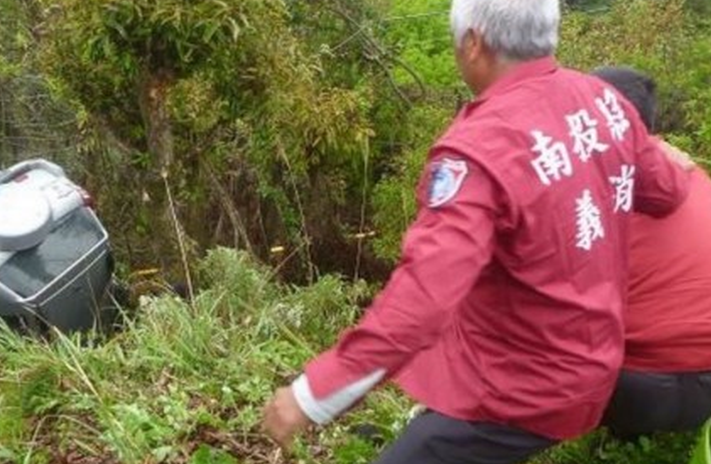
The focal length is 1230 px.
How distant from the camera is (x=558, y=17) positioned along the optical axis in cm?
280

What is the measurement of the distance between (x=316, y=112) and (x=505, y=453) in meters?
7.78

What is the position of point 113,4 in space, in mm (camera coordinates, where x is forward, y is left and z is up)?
(7710, 1514, 1429)

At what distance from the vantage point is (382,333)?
2.45 meters

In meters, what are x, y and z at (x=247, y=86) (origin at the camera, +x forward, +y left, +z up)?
(8.89, 0.78, 1.05)

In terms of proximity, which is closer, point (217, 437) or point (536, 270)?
point (536, 270)

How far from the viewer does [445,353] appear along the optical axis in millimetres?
2966

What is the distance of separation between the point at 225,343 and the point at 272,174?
22.7 feet

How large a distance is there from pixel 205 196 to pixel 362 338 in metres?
8.38

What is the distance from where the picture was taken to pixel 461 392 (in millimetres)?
2905

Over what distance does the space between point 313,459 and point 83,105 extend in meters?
5.77

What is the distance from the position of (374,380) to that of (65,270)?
6338 millimetres

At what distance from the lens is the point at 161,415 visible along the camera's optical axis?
14.3 feet

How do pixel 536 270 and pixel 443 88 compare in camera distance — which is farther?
pixel 443 88

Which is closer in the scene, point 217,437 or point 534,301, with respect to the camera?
point 534,301

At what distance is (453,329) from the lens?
9.65ft

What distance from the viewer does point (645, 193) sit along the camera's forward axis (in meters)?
3.10

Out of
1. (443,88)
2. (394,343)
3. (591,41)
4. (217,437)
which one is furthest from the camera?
(591,41)

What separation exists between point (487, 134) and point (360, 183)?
10.4 m

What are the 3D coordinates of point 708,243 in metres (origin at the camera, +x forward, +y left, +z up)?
(3.29, -0.93, -0.03)

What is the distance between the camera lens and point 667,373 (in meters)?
3.21

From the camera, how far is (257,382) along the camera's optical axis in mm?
4661

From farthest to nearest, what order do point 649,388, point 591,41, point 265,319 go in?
point 591,41, point 265,319, point 649,388
